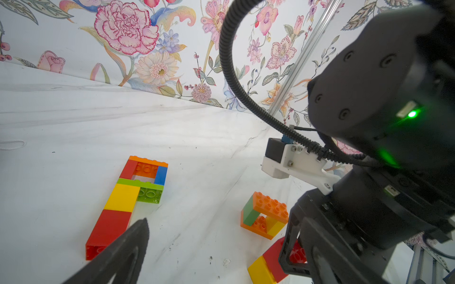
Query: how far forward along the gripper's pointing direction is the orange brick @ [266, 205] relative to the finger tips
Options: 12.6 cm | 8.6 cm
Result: 12.6 cm
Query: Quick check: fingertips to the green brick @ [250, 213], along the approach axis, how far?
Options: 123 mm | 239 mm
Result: 123 mm
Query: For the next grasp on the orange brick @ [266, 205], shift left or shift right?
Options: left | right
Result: right
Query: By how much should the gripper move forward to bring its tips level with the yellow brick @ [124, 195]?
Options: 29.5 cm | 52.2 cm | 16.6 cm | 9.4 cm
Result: 9.4 cm
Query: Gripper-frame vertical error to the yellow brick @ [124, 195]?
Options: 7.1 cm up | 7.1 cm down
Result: 7.1 cm down
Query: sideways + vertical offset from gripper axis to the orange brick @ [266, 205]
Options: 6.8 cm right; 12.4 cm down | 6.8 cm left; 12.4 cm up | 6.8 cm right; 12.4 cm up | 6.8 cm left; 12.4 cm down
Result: 6.8 cm right; 12.4 cm down
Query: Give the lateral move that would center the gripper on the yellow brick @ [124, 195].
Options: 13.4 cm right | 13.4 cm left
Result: 13.4 cm left
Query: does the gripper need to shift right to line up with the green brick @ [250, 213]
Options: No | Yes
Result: Yes
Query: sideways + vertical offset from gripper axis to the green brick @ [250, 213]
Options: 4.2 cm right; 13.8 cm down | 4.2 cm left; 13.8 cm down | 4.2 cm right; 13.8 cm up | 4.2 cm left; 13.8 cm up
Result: 4.2 cm right; 13.8 cm down
